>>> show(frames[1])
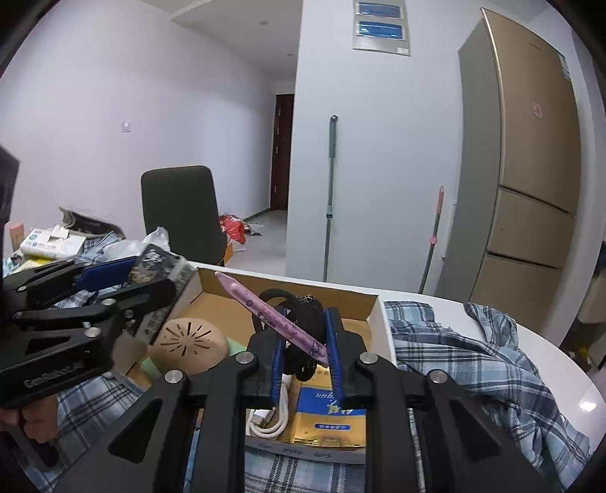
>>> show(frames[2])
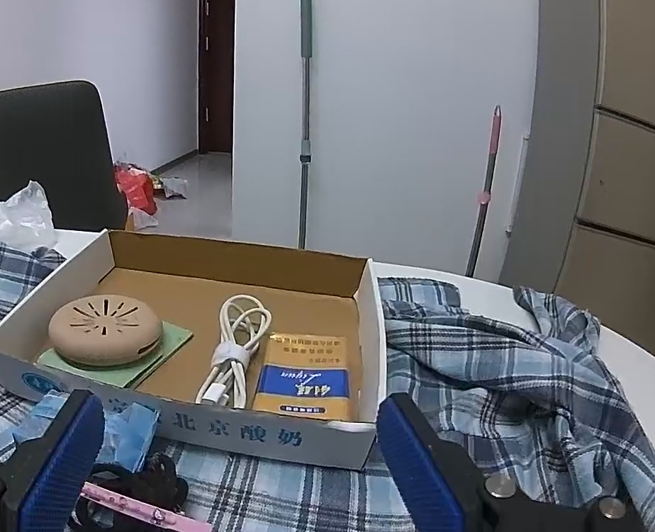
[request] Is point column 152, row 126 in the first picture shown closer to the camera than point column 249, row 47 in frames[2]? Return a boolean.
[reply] false
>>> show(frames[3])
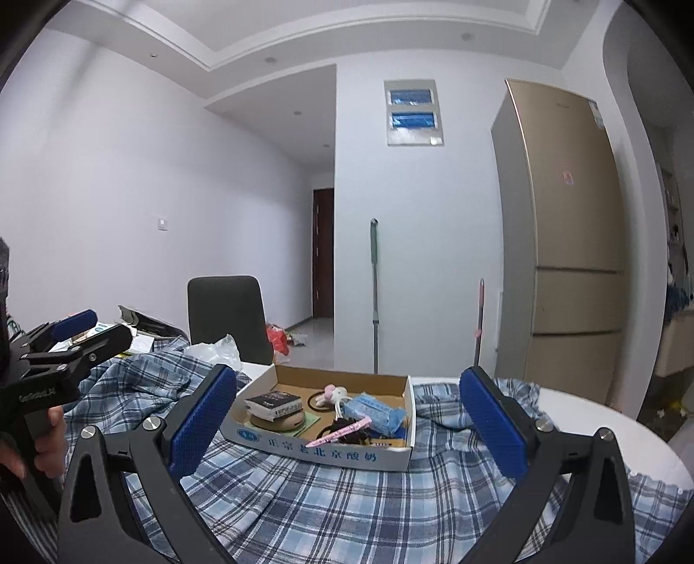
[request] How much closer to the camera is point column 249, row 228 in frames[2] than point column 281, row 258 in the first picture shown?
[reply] 87 cm
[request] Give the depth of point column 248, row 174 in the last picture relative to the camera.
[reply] 259 cm
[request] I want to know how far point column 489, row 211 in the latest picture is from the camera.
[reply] 125 cm
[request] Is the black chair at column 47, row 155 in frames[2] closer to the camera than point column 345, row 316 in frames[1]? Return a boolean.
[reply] false
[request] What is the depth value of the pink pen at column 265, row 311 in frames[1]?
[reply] 10 cm
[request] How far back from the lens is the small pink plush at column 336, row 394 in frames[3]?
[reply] 38 cm
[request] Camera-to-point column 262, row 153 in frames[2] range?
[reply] 137 cm
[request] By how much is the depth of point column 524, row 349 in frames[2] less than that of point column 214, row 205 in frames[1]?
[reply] 77 cm
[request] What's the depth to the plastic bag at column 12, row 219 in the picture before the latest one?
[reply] 37 cm
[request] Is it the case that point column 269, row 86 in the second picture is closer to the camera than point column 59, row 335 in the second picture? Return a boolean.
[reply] false
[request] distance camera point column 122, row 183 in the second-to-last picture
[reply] 225 cm
